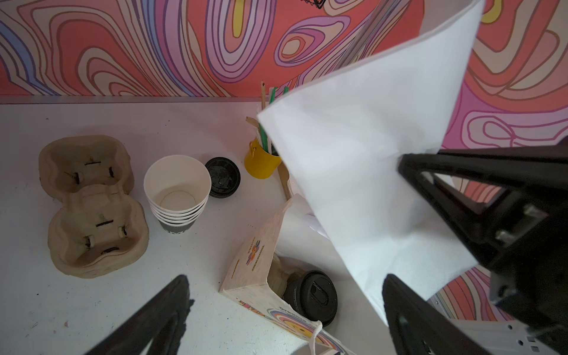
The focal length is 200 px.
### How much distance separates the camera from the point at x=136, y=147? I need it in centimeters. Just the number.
46.1

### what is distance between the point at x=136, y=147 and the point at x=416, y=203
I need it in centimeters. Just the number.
54.9

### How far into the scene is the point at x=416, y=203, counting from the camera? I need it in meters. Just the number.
0.165

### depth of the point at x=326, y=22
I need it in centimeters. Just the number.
63.6

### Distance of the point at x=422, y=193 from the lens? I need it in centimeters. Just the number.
15.2

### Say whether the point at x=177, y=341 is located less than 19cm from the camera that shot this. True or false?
True.

